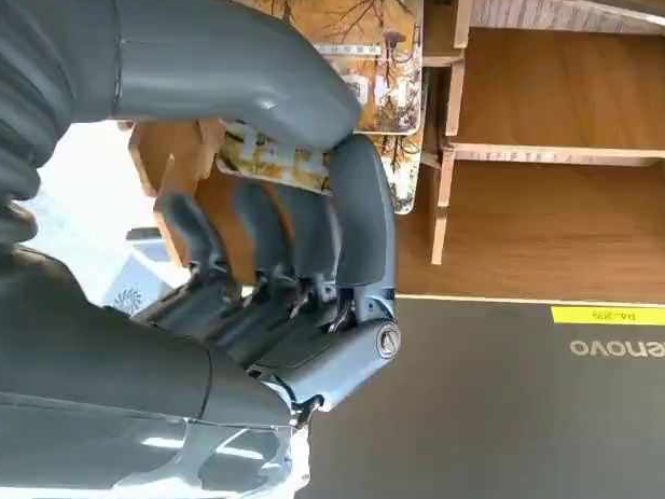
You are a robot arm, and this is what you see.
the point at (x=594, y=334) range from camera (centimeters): 27.6
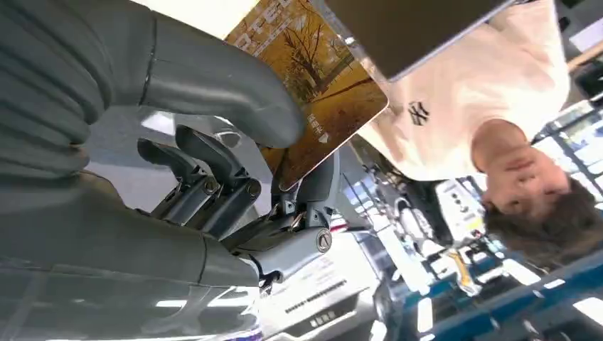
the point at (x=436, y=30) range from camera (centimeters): 23.0
